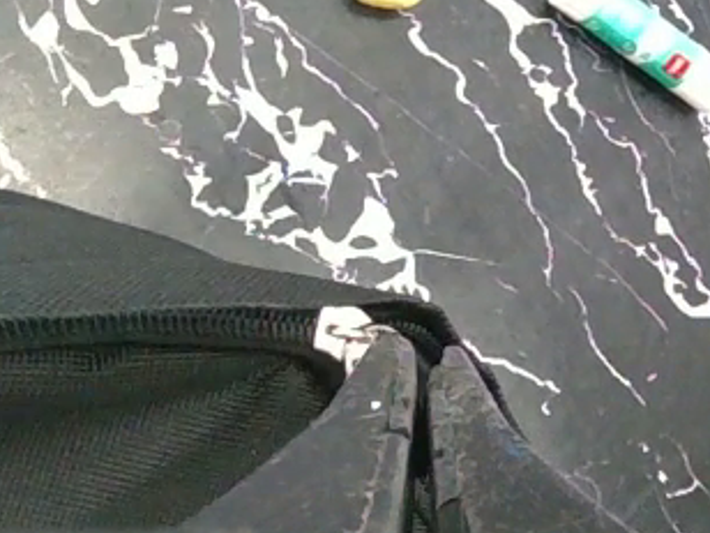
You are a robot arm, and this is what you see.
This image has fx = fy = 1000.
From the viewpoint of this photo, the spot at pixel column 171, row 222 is 29.2 cm away.
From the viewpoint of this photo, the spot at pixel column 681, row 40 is 36.2 cm away.
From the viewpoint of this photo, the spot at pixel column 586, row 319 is 35.2 cm away.
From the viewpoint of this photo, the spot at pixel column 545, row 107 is 35.3 cm away.
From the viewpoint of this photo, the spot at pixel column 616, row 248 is 36.2 cm away.
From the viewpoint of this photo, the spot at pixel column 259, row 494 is 8.9 cm away.
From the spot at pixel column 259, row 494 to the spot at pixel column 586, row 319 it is 27.9 cm.
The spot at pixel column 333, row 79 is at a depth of 31.8 cm.
